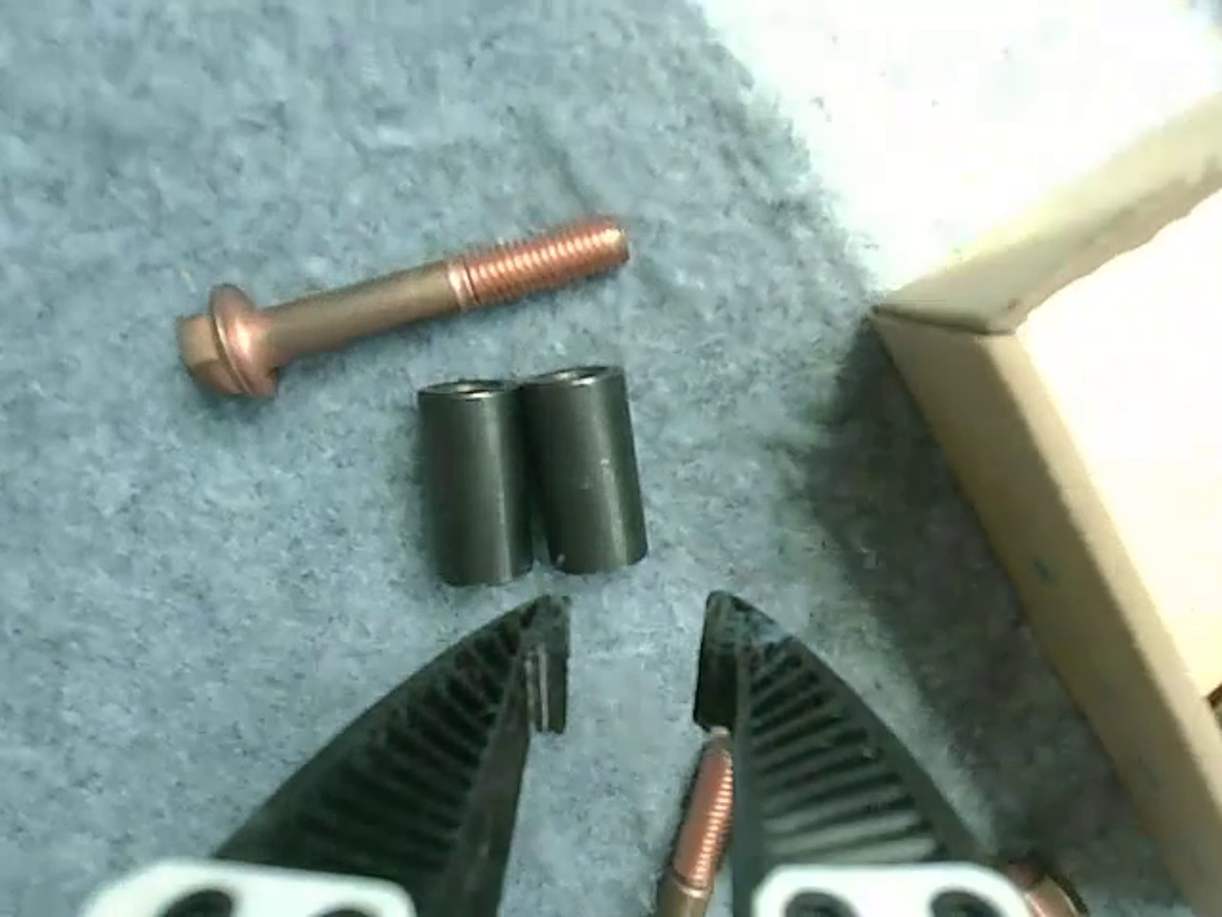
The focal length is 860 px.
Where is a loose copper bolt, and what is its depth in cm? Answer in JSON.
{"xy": [403, 304], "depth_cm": 14.5}
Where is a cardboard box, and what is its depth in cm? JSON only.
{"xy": [1032, 480], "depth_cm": 12.2}
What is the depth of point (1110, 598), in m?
0.118
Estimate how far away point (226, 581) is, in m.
0.166
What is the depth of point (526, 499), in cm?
15.3
